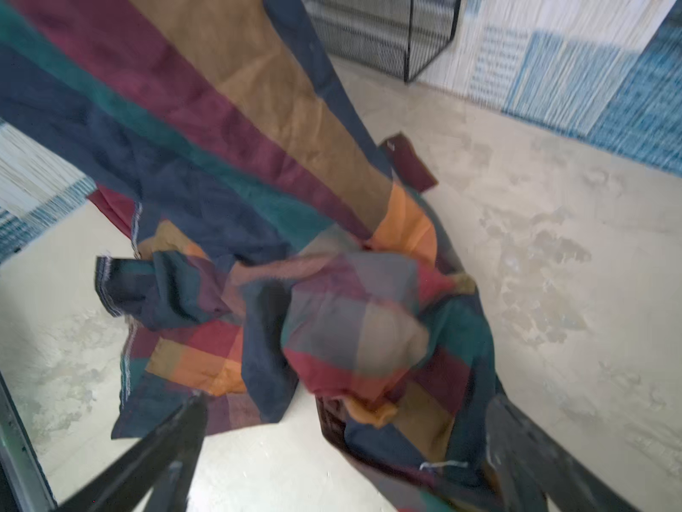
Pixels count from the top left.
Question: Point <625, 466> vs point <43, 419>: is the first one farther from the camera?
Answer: nope

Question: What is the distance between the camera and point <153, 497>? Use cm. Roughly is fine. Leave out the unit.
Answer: 8

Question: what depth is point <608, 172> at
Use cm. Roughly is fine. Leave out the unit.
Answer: 39

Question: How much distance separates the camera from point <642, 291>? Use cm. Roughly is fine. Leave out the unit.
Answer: 30

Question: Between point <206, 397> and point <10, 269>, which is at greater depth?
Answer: point <10, 269>

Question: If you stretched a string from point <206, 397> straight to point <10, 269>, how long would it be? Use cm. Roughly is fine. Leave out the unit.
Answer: 38

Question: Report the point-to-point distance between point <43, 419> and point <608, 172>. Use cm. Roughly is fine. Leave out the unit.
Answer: 73

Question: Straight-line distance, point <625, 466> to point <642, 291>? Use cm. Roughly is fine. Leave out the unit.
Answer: 17

